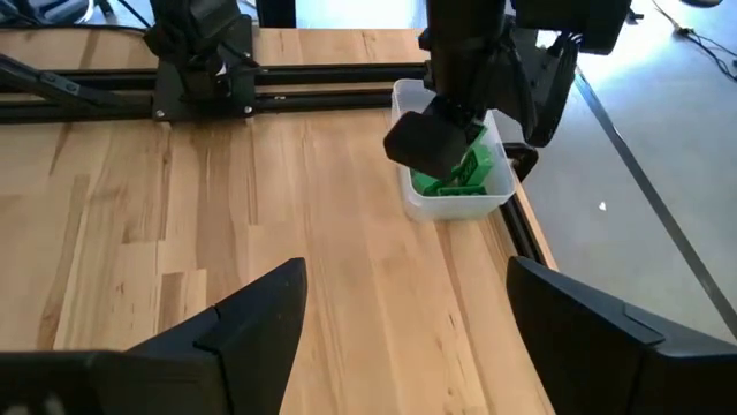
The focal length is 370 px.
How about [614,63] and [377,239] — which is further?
[614,63]

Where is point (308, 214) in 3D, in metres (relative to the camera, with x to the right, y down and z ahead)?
(-0.082, 0.008, 0.452)

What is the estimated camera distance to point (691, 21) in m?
2.599

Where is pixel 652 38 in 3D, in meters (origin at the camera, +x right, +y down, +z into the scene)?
(1.833, -1.124, 2.452)

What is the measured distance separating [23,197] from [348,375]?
408 mm

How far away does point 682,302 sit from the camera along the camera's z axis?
1470 mm

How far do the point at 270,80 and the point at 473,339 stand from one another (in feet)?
1.430

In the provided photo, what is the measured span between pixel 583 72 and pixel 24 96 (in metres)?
2.469

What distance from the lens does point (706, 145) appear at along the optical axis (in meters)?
1.981

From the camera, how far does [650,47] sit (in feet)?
7.855

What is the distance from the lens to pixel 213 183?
45.5cm

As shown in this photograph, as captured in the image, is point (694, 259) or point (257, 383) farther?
point (694, 259)

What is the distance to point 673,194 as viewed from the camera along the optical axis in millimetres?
1765

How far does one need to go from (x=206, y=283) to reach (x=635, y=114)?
2.366 meters

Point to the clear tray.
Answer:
(462, 208)

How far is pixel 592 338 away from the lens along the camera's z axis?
7.0 centimetres

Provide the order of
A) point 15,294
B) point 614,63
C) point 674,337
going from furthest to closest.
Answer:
point 614,63
point 15,294
point 674,337

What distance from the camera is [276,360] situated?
0.083 m
